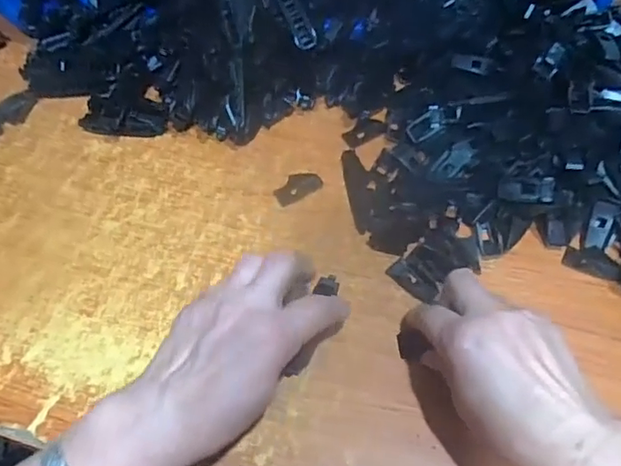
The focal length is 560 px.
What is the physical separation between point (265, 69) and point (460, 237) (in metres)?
0.234

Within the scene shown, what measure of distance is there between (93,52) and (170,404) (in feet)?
1.279

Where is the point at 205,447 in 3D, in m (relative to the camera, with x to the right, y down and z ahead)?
(-0.057, 0.116, 0.304)

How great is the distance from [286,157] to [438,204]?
14.3 cm

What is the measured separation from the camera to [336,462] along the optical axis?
0.360 meters

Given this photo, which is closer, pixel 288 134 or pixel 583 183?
pixel 583 183

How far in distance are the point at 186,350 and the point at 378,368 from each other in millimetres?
143

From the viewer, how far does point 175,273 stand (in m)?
0.441

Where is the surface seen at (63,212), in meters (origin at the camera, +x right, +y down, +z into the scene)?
(-0.207, -0.017, 0.471)

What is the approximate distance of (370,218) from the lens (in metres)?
0.470

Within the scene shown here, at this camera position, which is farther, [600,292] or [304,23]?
[304,23]

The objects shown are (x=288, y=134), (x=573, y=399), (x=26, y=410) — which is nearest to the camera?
(x=573, y=399)

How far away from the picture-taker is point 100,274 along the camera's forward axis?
437 mm

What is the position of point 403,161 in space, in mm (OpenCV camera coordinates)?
(81, -63, 490)

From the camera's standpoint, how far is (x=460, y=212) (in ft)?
1.534

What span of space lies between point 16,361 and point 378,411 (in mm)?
256

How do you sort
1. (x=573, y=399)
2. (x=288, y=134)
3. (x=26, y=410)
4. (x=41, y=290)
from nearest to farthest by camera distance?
(x=573, y=399), (x=26, y=410), (x=41, y=290), (x=288, y=134)

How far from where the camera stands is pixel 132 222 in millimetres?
468

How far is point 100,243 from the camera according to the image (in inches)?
17.90

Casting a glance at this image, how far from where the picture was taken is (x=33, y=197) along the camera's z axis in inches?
18.97

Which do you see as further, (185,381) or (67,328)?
(67,328)

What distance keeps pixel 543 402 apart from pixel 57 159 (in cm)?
43.8

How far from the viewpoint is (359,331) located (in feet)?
1.353
